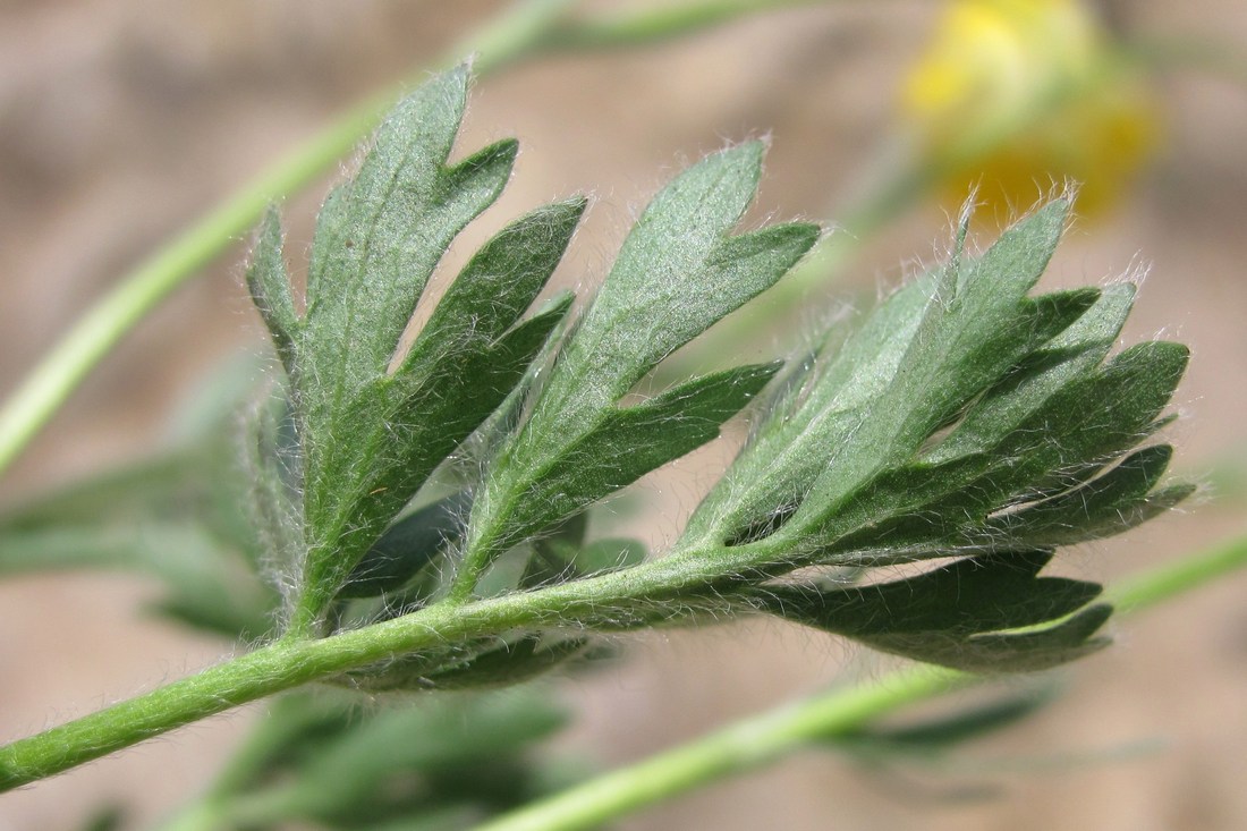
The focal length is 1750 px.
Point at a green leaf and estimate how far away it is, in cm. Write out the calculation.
Location: (368, 318)
Opposite edges: (303, 627), (463, 73)
Apparent size = √((463 - 303)² + (627 - 73)²) = 577 px
True size ≈ 1.8 cm
Distance = focal length × true size / apparent size = 1750 × 1.8 / 577 = 5.5 cm
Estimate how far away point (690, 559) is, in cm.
5.2
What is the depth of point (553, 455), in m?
0.054
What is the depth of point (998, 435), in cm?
5.1
